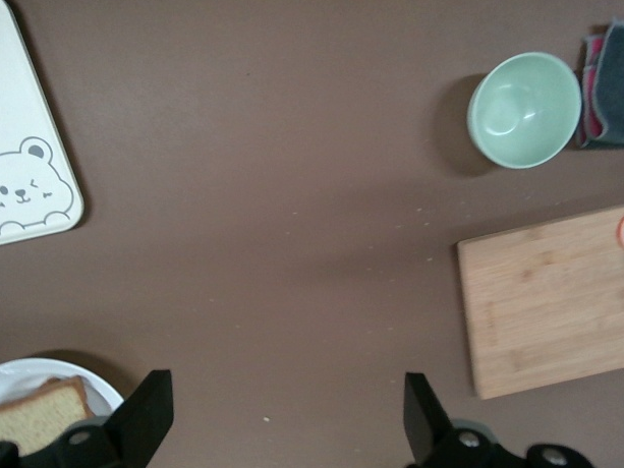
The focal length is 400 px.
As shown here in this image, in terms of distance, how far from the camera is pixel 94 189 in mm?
481

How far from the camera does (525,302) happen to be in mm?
521

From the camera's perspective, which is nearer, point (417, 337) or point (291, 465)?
point (417, 337)

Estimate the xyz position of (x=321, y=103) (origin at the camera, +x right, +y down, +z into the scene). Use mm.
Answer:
(11, -154, 466)

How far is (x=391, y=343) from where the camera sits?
543 millimetres

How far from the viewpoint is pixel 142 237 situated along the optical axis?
0.496m

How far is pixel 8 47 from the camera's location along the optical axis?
1.427 ft

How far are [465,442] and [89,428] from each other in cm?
10.3

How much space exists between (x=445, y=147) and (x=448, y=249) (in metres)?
0.132

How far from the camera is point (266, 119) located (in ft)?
1.537

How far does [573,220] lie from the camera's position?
49.7 centimetres

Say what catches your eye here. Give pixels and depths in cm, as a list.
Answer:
- green bowl [525,110]: 45.9 cm
- cutting board [550,298]: 52.1 cm

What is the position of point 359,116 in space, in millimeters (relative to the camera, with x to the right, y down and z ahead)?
(57, -140, 471)

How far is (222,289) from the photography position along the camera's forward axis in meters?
0.515

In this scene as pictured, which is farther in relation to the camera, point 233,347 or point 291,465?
point 291,465

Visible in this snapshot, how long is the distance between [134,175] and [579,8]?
21.99 inches

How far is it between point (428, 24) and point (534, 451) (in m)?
0.466

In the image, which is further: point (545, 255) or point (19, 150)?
point (545, 255)
